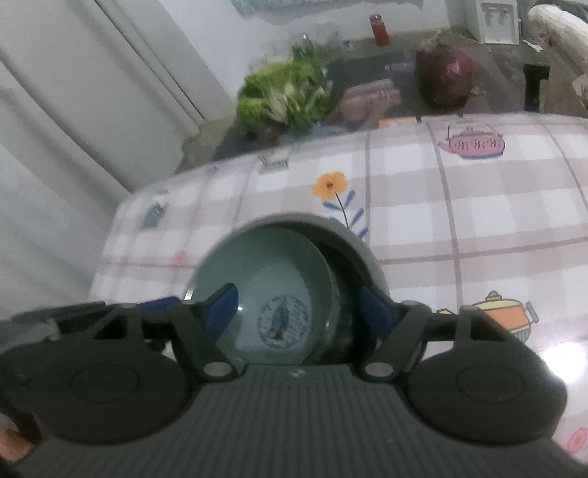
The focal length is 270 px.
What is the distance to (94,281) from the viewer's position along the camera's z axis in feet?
1.293

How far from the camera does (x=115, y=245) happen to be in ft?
1.359

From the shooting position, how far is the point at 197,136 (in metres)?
1.585

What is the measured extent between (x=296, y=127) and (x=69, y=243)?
1.165m

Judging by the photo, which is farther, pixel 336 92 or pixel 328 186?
pixel 336 92

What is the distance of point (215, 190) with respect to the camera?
1.171ft

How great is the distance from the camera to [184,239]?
333 mm

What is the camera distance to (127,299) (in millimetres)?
326

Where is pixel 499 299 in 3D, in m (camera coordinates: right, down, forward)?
(0.148, 0.055, 0.157)

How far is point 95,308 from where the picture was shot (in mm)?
154

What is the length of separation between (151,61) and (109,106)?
372mm

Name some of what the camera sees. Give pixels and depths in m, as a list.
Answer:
- metal bowl [353, 239]: 0.183 m
- green bowl [265, 265]: 0.213 m
- dark purple round vegetable [445, 74]: 0.289 m

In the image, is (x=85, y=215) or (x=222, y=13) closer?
(x=85, y=215)

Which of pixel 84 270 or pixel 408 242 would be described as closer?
pixel 408 242

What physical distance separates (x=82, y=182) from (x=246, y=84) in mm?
1072

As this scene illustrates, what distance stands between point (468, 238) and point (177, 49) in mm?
1612

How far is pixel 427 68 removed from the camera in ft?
1.005

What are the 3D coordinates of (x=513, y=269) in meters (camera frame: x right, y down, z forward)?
(0.165, 0.035, 0.162)
